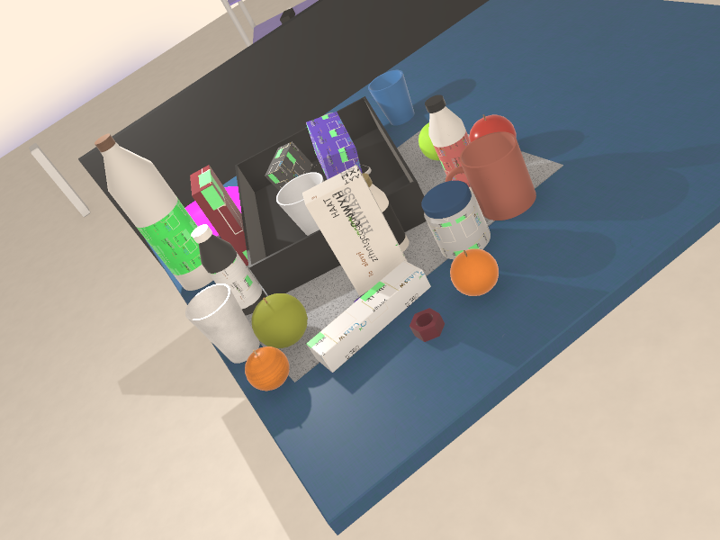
Any idea how far the box at column 332, row 145 is from the mug at column 499, row 179? [m] Reply in plain English.
distance from the box at column 332, row 145 to the mug at column 499, row 179 is roughly 0.389 meters
How far is the nut at column 427, row 325 from where the picture was taken? [m] Reply in plain English.
The distance from the camera to the nut at column 427, row 325 is 0.977 meters.
Need depth of point column 524, row 319 from the camera. [m] Reply in plain English.
In this image, the depth of point column 524, row 319 is roughly 0.938 meters.
The mug at column 499, row 179 closer than the cup at column 392, row 96? (Y/N)
Y
closer to camera: point column 355, row 223 or the box at column 332, row 145? Reply in plain English.
Between point column 355, row 223 and the box at column 332, row 145, the one closer to the camera is point column 355, row 223.
Tell me the distance from the viewpoint to point column 216, row 473. [m] Reply in plain English.
The distance between the camera and point column 216, row 473 comes out to 1.865 meters.
